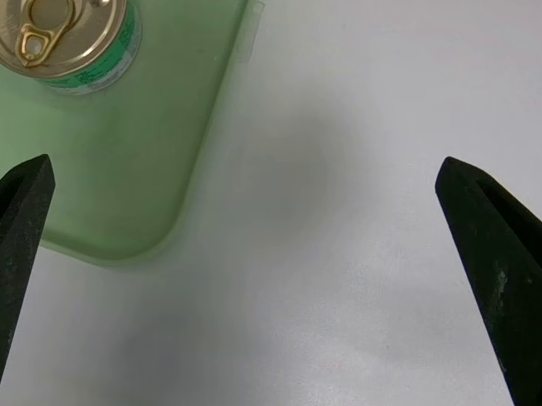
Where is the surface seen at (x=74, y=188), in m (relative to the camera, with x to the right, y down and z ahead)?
(-0.093, -0.007, 0.226)

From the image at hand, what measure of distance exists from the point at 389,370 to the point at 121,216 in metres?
0.138

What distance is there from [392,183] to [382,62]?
0.056 metres

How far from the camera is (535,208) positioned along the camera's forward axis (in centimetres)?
23.5

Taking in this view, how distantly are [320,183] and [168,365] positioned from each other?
0.108 m

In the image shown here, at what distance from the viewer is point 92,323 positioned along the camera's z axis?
0.224 meters

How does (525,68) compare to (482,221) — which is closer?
(482,221)

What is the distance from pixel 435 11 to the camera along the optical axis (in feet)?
0.785

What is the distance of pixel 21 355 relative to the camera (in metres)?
0.222

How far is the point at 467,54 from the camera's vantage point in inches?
9.38

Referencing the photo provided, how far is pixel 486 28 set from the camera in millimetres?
239

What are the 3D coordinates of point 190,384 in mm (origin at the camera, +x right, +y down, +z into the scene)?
(-37, 82, 224)

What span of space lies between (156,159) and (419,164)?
0.119 meters

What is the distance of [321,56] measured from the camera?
23.6cm

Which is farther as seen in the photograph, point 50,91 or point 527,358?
point 50,91

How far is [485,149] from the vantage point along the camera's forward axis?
23.6cm

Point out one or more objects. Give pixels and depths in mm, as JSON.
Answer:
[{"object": "can", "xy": [53, 4], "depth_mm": 196}]
